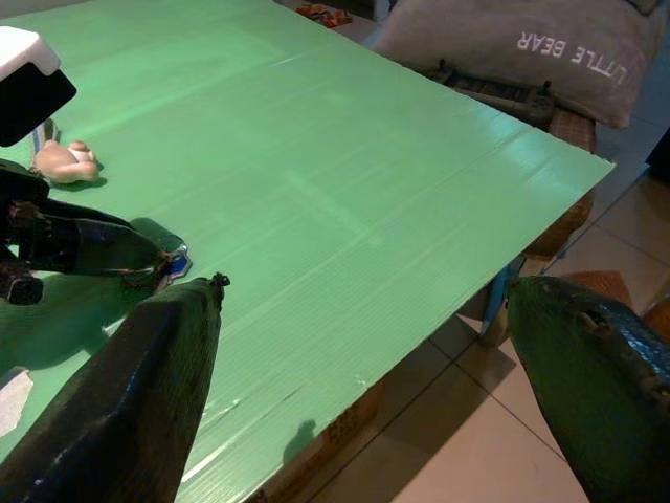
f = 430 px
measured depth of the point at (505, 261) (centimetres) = 26.8
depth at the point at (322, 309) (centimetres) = 24.4
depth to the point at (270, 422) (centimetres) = 20.4
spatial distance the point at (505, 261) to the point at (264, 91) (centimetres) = 27.8
